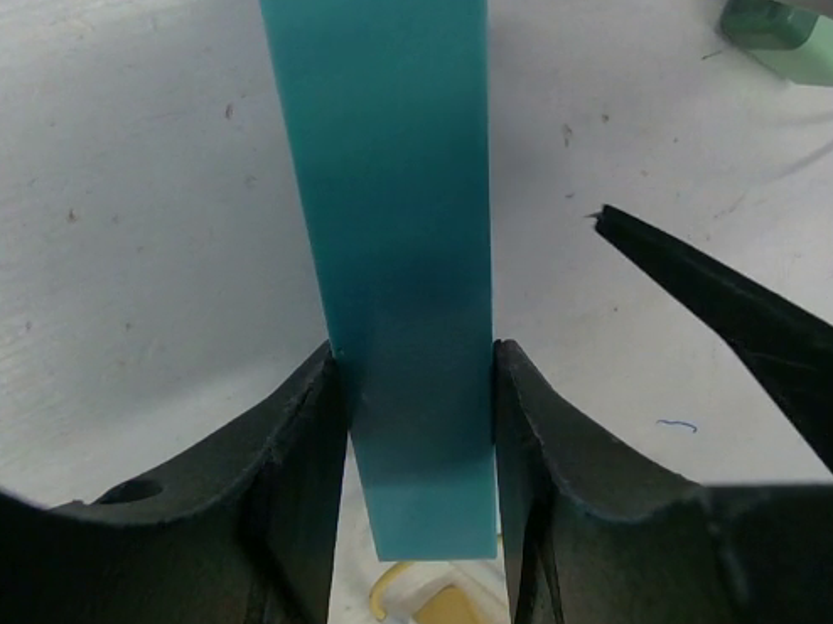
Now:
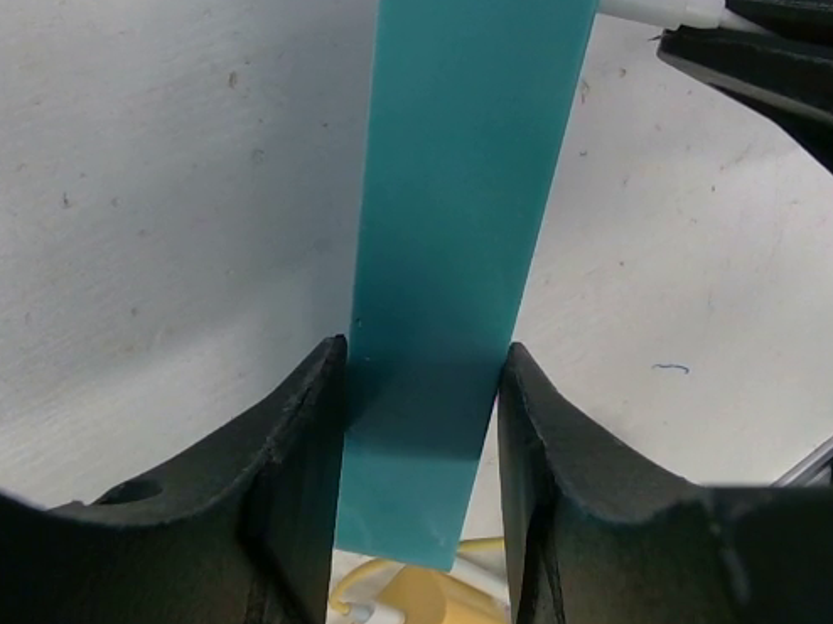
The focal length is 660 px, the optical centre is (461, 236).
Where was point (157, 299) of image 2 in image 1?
[150, 315]
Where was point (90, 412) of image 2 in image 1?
[80, 425]
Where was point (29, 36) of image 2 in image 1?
[50, 65]
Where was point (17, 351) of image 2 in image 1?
[16, 358]
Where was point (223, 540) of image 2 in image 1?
on the gripper
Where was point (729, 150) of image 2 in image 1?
[721, 199]
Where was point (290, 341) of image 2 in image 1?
[278, 367]
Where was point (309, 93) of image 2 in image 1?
hidden
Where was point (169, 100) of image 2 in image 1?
[170, 127]
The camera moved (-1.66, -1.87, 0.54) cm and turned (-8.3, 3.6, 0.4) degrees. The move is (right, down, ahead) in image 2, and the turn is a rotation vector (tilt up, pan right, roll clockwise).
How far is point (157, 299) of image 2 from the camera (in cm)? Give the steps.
In image 1: (150, 315)
Lens distortion: small
Corrected for the turn = (150, 315) rotated by (8.3, -3.6, -0.4) degrees = (100, 222)
Parallax in y = 222 - 299 = -77 px
Pixels from centre = 222 - 236 = -14 px
Depth = (focal length * move down - pixels from centre * move ahead) / parallax = (660 * (-1.87) - (-14) * 0.54) / (-77) = (-1234.2 - (-7.56)) / (-77) = -1226.64 / (-77) = 15.9 cm
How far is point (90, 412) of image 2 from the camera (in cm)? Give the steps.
In image 1: (80, 425)
Lens distortion: small
Corrected for the turn = (80, 425) rotated by (8.3, -3.6, -0.4) degrees = (37, 333)
Parallax in y = 333 - 412 = -79 px
Pixels from centre = 333 - 236 = 97 px
Depth = (focal length * move down - pixels from centre * move ahead) / parallax = (660 * (-1.87) - 97 * 0.54) / (-79) = (-1234.2 - 52.38) / (-79) = -1286.58 / (-79) = 16.3 cm
